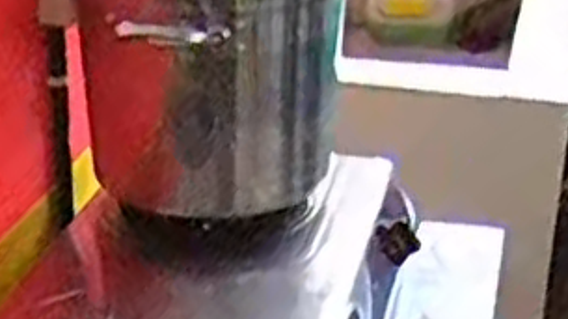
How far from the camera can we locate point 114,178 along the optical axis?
127.3 centimetres

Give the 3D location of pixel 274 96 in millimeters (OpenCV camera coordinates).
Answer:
(-10, -66, 1223)

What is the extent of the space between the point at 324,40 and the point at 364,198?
204 mm

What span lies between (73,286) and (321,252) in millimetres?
307

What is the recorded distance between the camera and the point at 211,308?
4.187 ft

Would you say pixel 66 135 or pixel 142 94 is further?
pixel 66 135

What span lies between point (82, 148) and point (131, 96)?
6.47 inches

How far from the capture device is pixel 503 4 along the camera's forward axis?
86.91 inches

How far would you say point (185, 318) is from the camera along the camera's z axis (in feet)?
4.213

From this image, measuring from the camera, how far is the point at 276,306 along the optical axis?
1.232 m

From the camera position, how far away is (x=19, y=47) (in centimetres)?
126.5

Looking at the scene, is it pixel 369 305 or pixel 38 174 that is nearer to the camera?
pixel 369 305

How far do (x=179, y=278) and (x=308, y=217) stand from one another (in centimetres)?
15.9

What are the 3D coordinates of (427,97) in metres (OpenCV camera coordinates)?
(0.215, -0.092, 1.789)

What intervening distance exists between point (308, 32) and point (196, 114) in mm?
142

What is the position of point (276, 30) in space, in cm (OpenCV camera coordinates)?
(-0.8, -12.9, 117.4)

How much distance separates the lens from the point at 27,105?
1.293m

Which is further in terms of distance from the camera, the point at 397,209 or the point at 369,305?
the point at 397,209

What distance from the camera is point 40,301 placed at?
1335 mm

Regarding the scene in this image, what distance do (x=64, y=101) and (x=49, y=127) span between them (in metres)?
0.037

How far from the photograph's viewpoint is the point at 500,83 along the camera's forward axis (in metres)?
1.719
